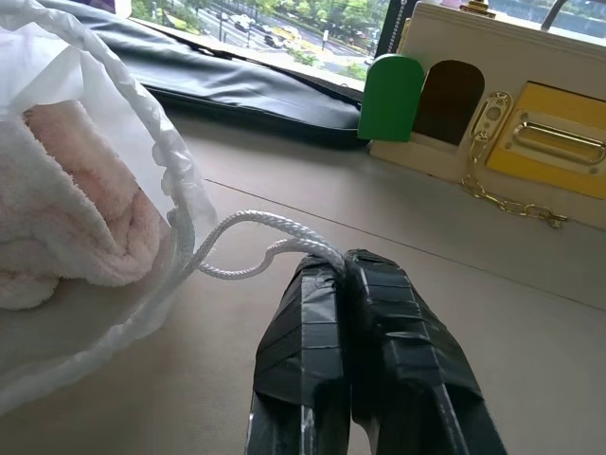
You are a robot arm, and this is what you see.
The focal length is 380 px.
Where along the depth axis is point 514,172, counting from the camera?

34.9 centimeters

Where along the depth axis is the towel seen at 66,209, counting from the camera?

14.2 centimeters

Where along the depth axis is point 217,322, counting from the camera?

19.0 centimeters

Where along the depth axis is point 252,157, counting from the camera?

34.7 centimeters

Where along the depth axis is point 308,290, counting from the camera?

7.2 centimeters

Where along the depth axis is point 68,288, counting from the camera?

18.6 centimeters

